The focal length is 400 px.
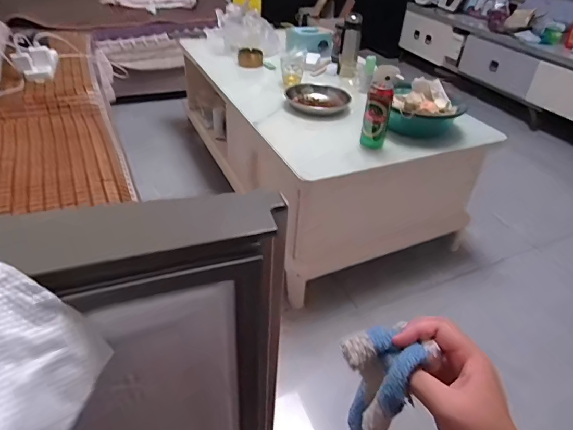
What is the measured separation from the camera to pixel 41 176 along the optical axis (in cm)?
90.6

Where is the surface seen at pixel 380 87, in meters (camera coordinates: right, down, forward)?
(0.228, -0.308, 0.943)

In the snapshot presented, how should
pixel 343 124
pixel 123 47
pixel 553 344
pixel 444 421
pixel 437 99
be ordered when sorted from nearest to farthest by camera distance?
pixel 444 421 → pixel 343 124 → pixel 437 99 → pixel 553 344 → pixel 123 47

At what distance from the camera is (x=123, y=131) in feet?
6.202

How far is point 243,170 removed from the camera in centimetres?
134.7

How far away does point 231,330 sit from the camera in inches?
13.96

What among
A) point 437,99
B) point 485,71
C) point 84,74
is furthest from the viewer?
point 485,71

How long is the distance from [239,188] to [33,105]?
0.650 meters

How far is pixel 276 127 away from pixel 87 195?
0.490m

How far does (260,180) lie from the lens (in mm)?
1141

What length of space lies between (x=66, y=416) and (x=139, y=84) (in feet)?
7.030

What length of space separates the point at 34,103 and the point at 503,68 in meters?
2.451

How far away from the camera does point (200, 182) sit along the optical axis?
1.588m

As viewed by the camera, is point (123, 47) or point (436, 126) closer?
point (436, 126)

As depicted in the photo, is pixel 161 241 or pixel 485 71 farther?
pixel 485 71

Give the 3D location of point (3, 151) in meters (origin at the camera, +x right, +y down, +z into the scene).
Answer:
(-0.671, -0.153, 0.980)

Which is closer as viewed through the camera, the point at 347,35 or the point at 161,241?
the point at 161,241

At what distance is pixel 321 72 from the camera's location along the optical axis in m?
1.459

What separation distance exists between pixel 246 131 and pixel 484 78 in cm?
207.1

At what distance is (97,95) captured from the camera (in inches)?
49.39

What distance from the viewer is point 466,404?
28.6 cm

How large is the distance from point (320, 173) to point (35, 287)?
2.736ft

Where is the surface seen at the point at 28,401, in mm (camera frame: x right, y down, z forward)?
(-151, 109, 248)
